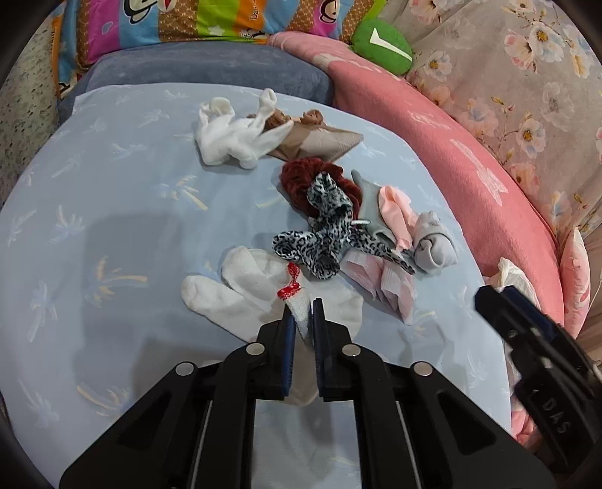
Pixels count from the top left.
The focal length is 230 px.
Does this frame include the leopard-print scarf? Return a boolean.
true
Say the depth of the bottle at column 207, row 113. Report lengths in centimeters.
no bottle in view
